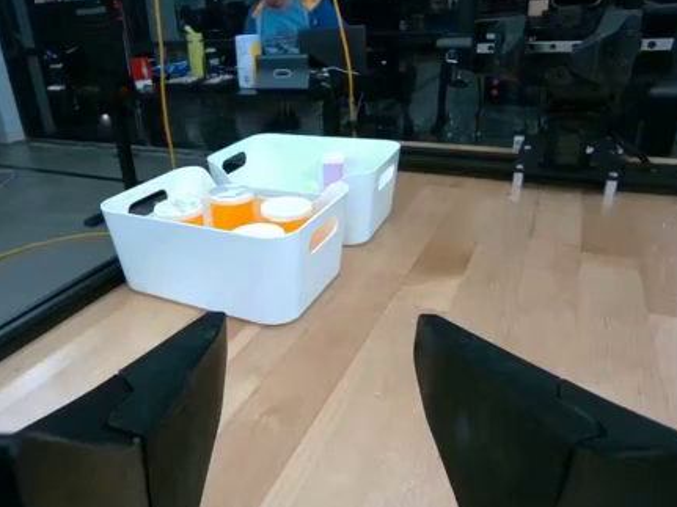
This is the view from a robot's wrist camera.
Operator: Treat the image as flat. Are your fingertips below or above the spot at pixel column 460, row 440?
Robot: Above.
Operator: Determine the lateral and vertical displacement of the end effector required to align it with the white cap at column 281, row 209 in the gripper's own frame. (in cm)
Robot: left: 0.8; down: 6.3
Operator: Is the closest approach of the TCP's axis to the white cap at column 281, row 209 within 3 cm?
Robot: Nope.
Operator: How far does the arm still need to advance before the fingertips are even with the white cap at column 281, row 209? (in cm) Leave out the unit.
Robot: 34.0
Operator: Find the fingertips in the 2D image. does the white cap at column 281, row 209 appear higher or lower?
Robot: Higher.
